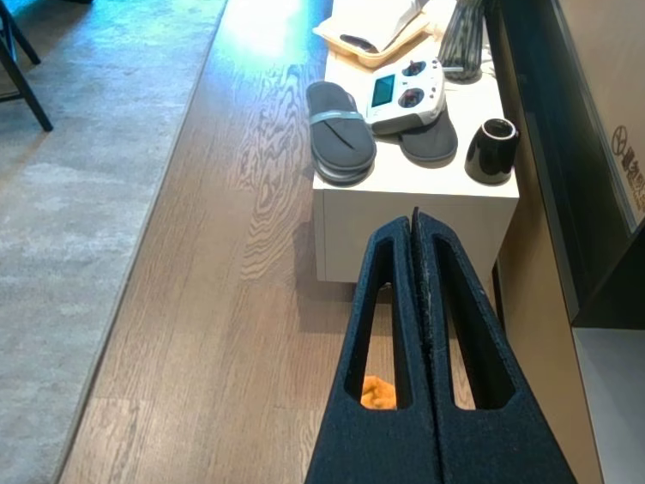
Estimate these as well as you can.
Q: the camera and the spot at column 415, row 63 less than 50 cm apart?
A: no
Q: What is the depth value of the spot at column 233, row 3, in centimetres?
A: Maybe 218 cm.
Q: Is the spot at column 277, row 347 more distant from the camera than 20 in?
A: yes
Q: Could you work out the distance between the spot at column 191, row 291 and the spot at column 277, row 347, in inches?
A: Somewhere around 10 in.
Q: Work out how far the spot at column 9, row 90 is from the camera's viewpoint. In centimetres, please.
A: I'd say 184 cm.
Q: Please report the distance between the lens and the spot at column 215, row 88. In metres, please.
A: About 1.85 m from the camera.
